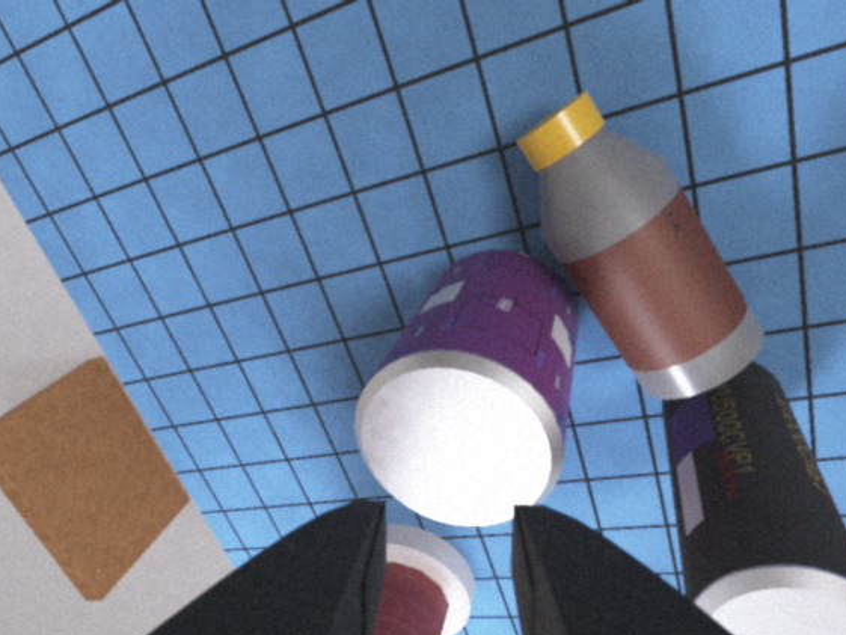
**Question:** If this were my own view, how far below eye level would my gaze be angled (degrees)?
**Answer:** About 60°

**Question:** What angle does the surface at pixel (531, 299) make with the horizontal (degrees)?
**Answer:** About 90°

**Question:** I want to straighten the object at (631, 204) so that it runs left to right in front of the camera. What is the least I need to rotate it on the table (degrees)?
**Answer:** About 52°

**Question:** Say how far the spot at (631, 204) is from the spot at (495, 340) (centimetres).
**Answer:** About 6.8cm

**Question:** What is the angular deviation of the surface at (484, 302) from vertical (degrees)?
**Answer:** About 0°

